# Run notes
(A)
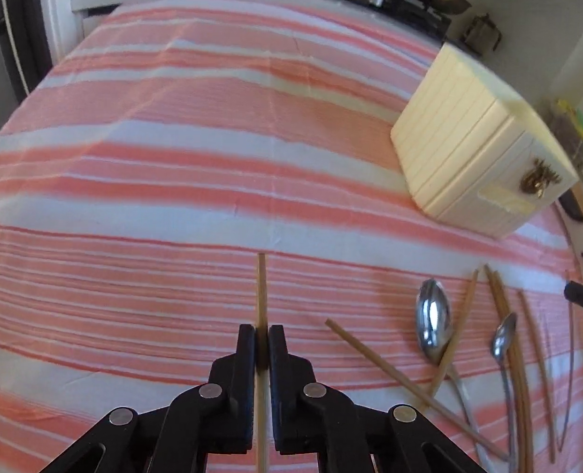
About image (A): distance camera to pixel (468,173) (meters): 0.193
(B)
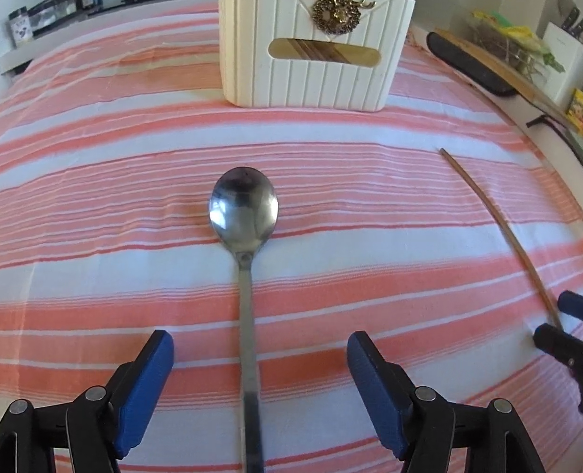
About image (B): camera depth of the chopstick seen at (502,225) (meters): 0.195
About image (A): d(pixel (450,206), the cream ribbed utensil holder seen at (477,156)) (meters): 0.056
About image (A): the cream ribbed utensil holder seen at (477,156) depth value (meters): 0.180
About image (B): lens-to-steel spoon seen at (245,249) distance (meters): 0.141
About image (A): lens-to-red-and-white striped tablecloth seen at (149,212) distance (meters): 0.169
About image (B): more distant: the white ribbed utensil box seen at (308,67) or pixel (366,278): white ribbed utensil box seen at (308,67)
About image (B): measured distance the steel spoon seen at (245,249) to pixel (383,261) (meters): 0.074
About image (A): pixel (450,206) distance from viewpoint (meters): 0.225
